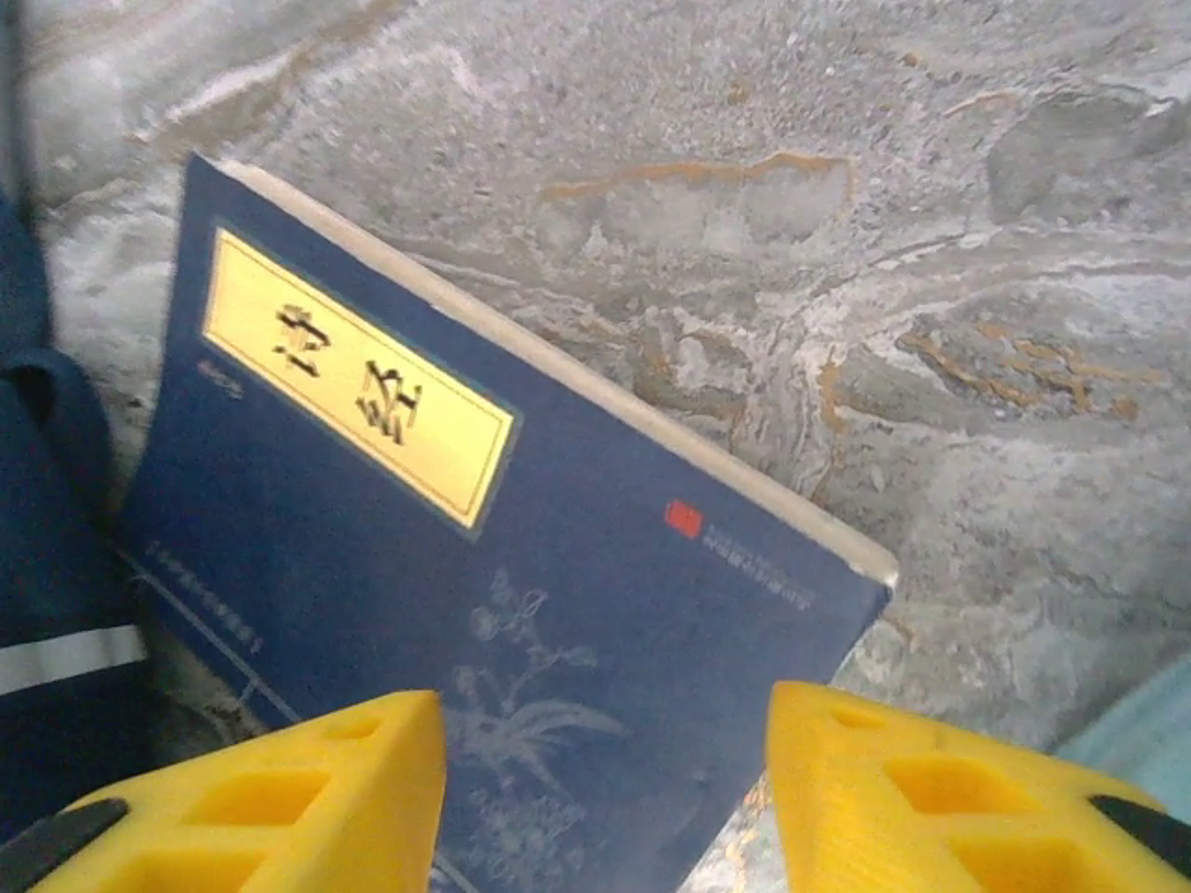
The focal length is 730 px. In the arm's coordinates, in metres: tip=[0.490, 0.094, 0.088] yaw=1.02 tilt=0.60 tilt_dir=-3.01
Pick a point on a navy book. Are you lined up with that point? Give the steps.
Navy book: pixel (484, 596)
Spot straight below the gripper: (708, 634)
Offset right in the image ≈ -0.052 m
Offset up in the image ≈ 0.003 m
Image right, in the arm's axes = (cos(yaw), sin(yaw)) = (cos(1.02), sin(1.02)) = (0.523, 0.852)
Image up, in the arm's axes = (-sin(yaw), cos(yaw)) = (-0.852, 0.523)
Move = offset right * image right + offset up * image up = -0.052 * (0.523, 0.852) + 0.003 * (-0.852, 0.523) = (-0.030, -0.043) m
New position = tip + move = (0.490, 0.094) + (-0.030, -0.043) = (0.460, 0.051) m
Length of the move = sqrt((-0.030)^2 + (-0.043)^2) = 0.052 m
Lined up (within 0.02 m)? 0.052 >= 0.02, so no
